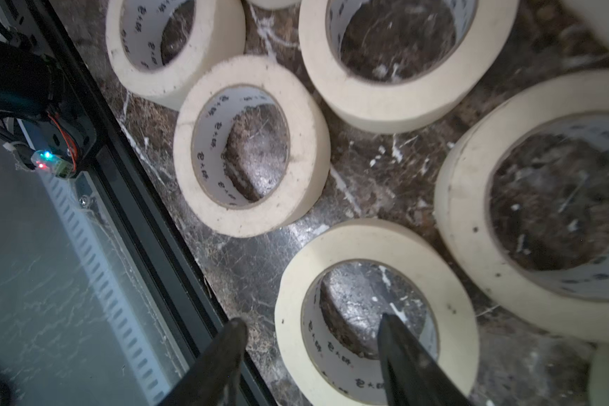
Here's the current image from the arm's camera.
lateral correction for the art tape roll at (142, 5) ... Left.
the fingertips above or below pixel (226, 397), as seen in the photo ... Above.
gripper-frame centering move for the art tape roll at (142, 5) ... Left: 6 inches, up: 5 inches.
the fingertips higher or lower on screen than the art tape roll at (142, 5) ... Lower.
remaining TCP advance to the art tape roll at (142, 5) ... 7 inches.
